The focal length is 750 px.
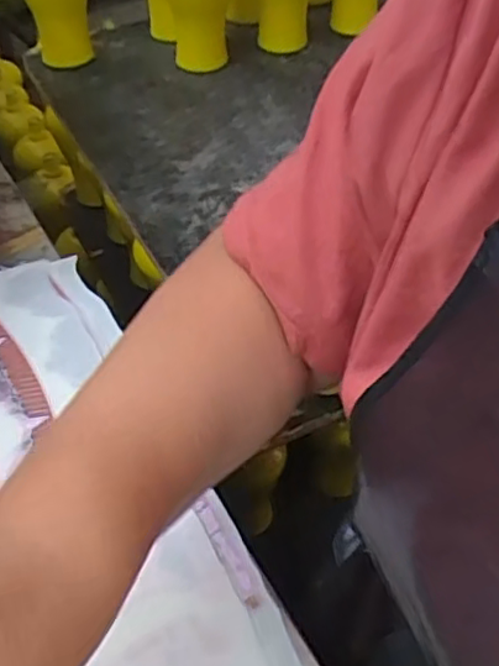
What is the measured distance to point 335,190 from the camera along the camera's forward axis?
28.8 cm

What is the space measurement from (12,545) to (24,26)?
2724mm

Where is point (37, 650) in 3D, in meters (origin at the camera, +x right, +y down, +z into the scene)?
(-0.057, 0.085, 0.207)

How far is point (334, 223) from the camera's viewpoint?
0.30 metres

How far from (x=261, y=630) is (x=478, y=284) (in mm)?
229

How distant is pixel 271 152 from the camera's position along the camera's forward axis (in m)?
0.86

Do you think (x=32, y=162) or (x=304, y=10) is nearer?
(x=304, y=10)

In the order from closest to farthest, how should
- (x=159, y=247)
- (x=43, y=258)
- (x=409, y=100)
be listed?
(x=409, y=100) → (x=43, y=258) → (x=159, y=247)

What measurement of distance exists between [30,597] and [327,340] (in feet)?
0.56

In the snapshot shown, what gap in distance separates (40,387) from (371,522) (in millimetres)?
289

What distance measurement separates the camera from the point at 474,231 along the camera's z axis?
250 mm

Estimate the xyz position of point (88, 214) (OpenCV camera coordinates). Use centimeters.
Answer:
(-28.7, -21.1, 133.0)

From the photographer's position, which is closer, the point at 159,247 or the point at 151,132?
the point at 159,247

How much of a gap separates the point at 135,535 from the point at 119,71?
929mm

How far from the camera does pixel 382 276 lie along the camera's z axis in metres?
0.28

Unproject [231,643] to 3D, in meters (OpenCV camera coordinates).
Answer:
(-0.009, 0.154, 0.385)

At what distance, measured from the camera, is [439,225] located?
10.07 inches

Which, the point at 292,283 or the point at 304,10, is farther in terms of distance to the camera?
the point at 304,10

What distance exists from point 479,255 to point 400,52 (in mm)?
72

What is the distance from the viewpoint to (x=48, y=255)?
0.61 meters

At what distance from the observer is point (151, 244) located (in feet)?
2.37

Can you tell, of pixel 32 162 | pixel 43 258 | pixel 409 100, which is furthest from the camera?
pixel 32 162

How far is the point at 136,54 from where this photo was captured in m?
1.10
